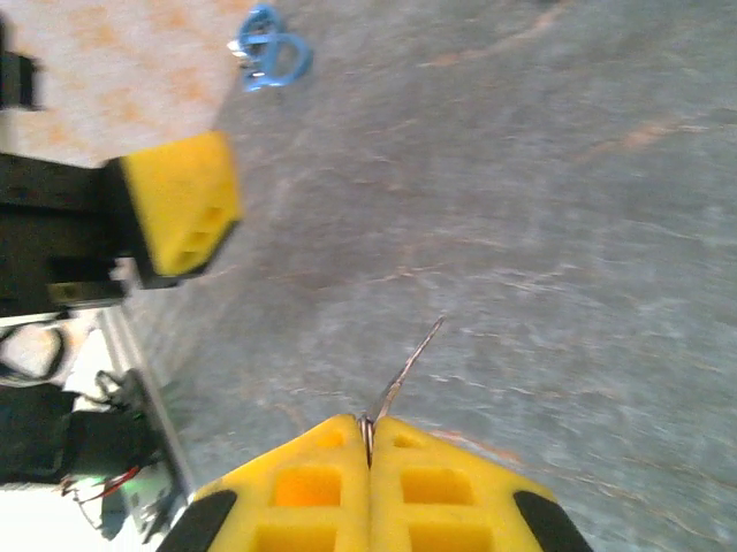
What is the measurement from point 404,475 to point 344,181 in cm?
31.7

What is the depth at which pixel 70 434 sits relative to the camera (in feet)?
1.29

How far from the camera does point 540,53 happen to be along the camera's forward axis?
0.27 metres

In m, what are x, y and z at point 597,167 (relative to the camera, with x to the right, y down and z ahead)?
(0.113, -0.053, 0.226)

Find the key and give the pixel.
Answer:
(403, 374)

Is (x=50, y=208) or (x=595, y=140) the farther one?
(x=595, y=140)

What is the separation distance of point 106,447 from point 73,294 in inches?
11.87

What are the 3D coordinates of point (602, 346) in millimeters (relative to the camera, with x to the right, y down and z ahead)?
(102, 33, 199)

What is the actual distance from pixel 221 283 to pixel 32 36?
39.4 cm

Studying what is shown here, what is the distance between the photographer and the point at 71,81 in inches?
22.34

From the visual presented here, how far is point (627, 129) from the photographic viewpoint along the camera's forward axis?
0.727 ft

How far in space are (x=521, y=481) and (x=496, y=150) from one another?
0.776ft

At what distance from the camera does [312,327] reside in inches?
13.28

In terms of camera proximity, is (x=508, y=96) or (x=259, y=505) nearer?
(x=259, y=505)

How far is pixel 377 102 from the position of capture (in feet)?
1.21

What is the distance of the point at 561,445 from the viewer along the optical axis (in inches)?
7.81

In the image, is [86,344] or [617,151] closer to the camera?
[617,151]

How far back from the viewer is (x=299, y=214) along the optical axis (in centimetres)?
39.5
